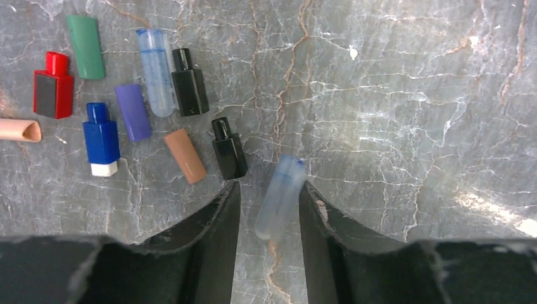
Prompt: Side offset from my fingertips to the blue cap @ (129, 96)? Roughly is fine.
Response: Left by 7 centimetres

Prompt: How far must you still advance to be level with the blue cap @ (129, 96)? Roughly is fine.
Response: 3 centimetres

